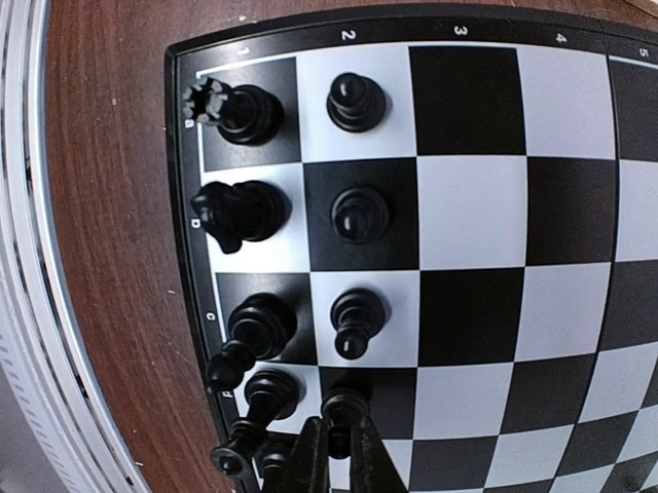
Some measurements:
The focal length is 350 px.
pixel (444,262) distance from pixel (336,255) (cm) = 3.0
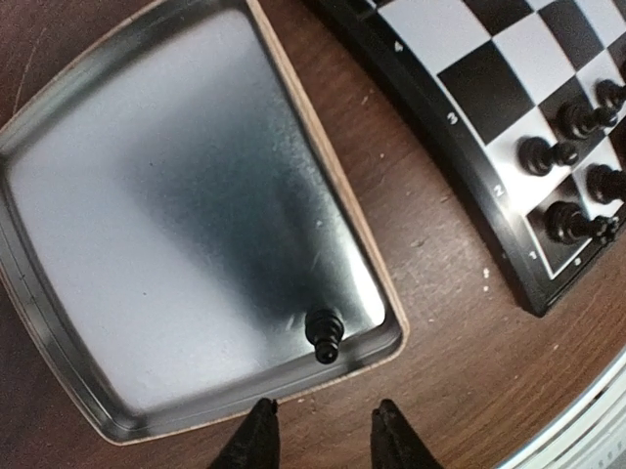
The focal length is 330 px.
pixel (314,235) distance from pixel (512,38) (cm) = 11.3
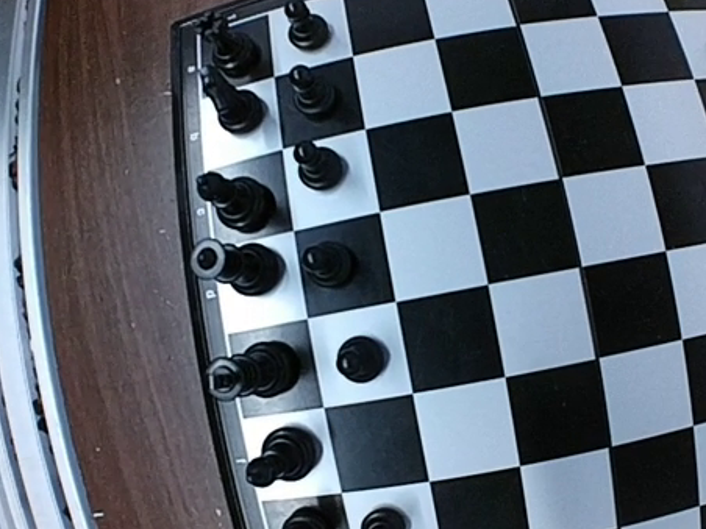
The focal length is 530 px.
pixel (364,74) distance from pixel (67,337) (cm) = 17.7
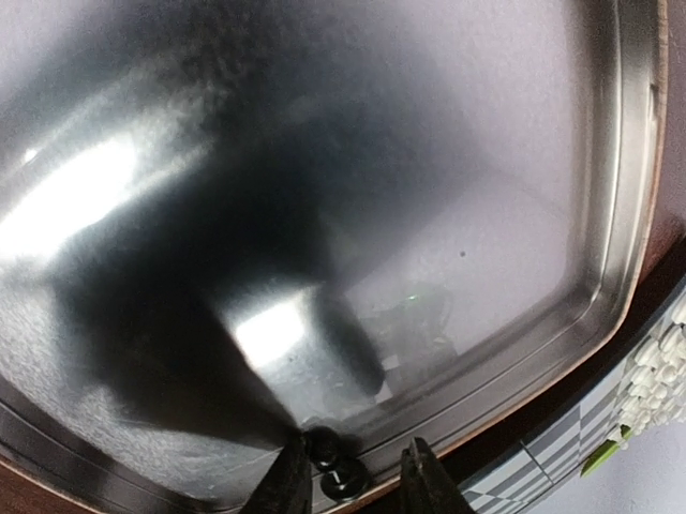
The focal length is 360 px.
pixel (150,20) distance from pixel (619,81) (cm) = 9.4
